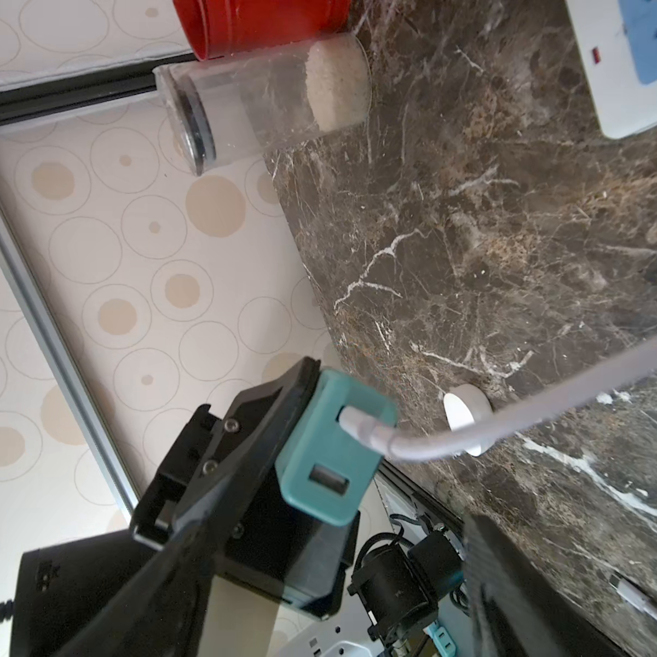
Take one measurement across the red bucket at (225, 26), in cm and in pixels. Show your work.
Actual span ≈ 12.9 cm
Edges: (183, 30), (341, 30)
Span in the image = 341 - 183 = 158 px
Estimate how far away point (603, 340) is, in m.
0.205
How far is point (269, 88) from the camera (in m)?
0.268
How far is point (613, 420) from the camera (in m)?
0.218
